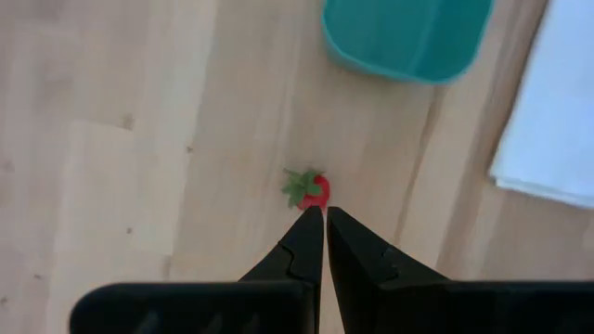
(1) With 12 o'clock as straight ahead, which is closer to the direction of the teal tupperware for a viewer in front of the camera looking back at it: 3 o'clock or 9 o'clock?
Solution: 9 o'clock.
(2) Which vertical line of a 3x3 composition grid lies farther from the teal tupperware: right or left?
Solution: Left.
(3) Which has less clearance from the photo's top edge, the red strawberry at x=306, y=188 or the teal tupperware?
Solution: The teal tupperware.
